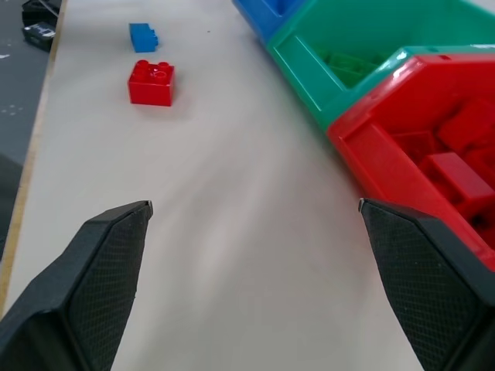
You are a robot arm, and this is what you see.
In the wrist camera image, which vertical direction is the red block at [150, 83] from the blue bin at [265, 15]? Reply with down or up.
down
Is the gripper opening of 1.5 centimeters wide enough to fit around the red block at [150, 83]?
no
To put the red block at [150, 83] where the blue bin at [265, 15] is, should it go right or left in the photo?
right
